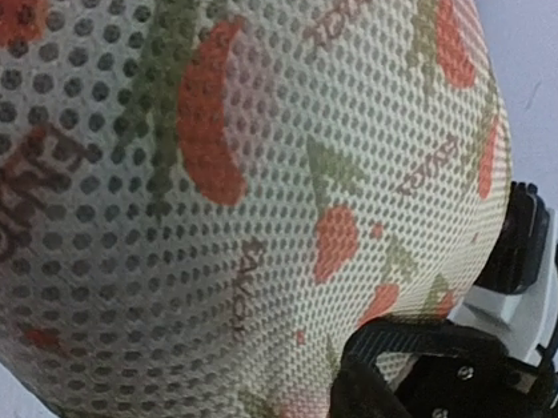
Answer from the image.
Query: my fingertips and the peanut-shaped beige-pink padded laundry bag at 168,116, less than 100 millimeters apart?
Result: Yes.
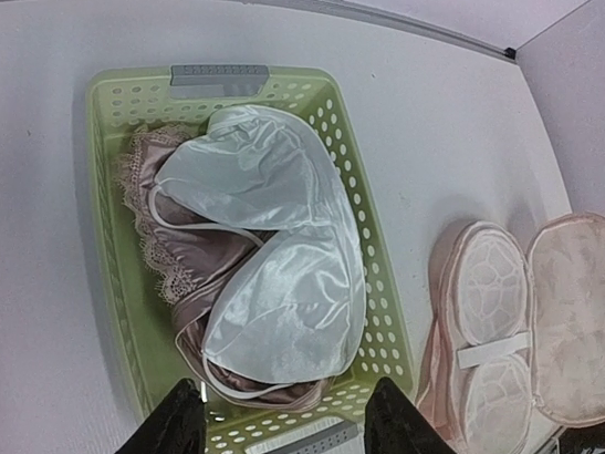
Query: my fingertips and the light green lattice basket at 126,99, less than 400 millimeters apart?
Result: Yes.
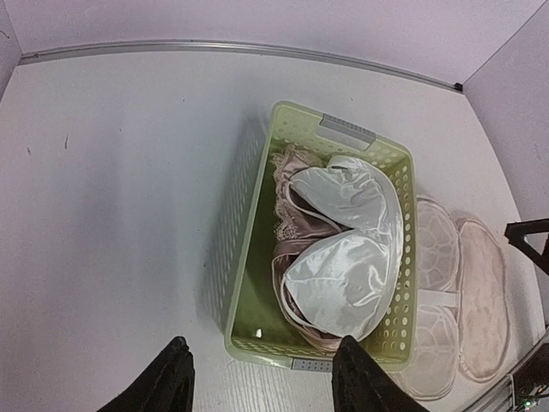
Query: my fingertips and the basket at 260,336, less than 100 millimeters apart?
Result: No.
